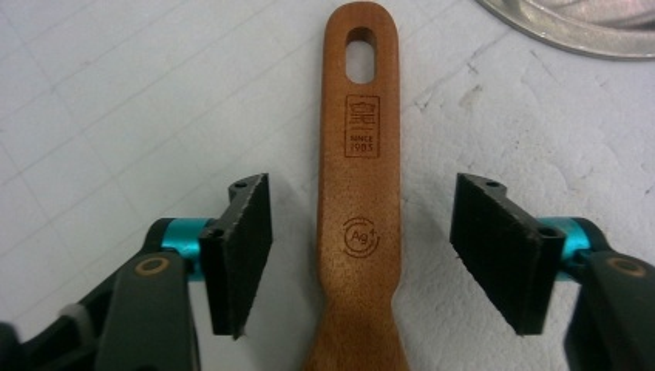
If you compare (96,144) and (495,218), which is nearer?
(495,218)

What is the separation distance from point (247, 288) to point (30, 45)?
12.0 cm

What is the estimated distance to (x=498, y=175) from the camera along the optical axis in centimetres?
11.0

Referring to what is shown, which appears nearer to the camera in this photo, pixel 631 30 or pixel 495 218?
pixel 495 218

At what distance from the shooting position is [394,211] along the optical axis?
0.322 ft

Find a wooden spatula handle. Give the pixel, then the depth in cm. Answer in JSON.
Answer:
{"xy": [360, 192], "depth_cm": 9.9}

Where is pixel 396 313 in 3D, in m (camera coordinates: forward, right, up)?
(0.104, 0.021, -0.040)

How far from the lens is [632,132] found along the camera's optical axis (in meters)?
0.113

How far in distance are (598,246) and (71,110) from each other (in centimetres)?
15.3

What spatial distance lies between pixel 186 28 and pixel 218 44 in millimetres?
13

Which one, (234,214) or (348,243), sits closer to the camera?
(234,214)

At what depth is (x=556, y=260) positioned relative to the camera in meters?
0.062

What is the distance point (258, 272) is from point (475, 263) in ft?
0.172

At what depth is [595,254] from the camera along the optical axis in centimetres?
6.1

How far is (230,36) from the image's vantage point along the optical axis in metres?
0.117

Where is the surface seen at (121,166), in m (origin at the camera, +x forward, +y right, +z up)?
(0.110, -0.068, 0.006)

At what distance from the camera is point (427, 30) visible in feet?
0.387

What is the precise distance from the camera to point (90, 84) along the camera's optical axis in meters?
0.114
